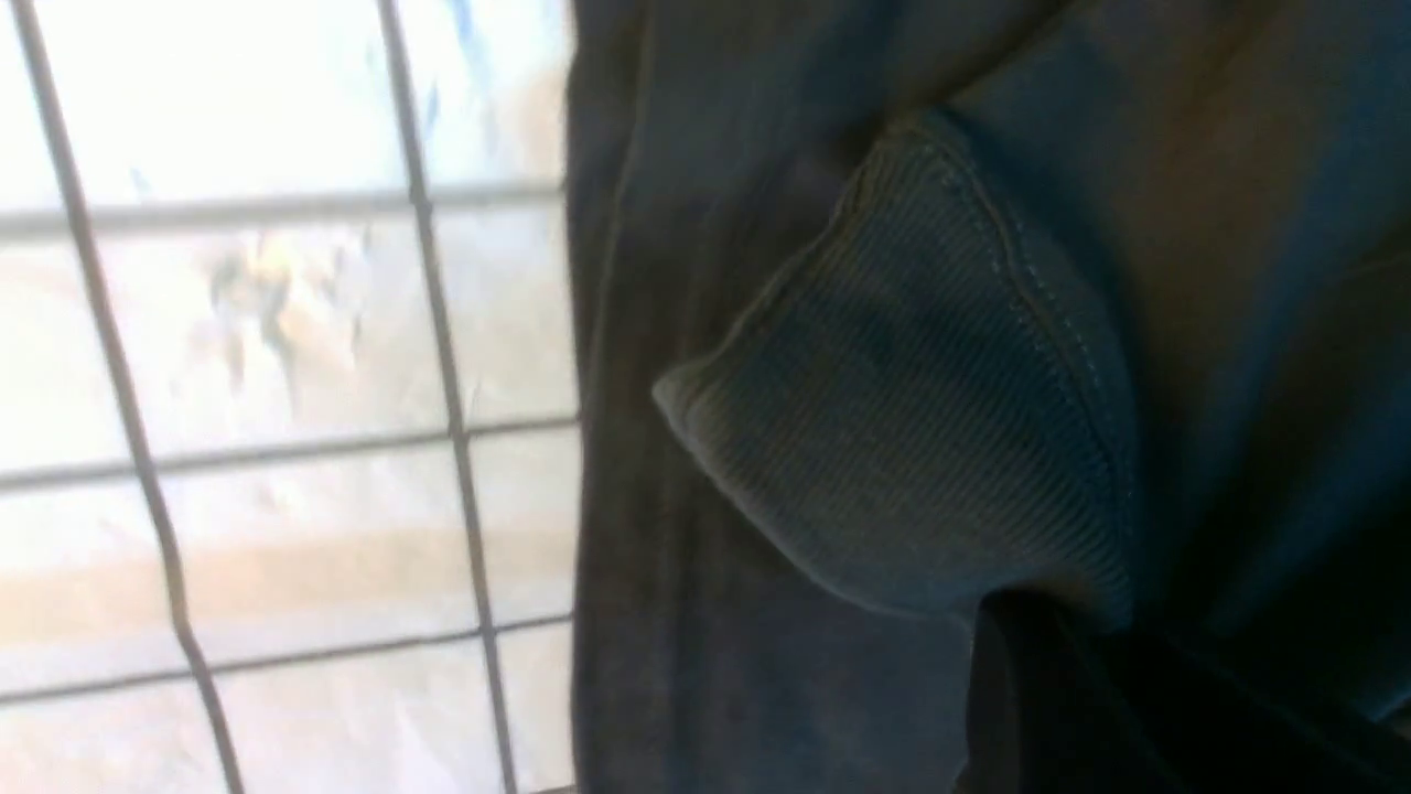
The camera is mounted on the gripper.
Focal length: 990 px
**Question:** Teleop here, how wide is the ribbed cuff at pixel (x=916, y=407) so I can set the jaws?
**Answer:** 62 millimeters

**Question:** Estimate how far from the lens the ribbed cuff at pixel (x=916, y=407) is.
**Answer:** 137 millimeters

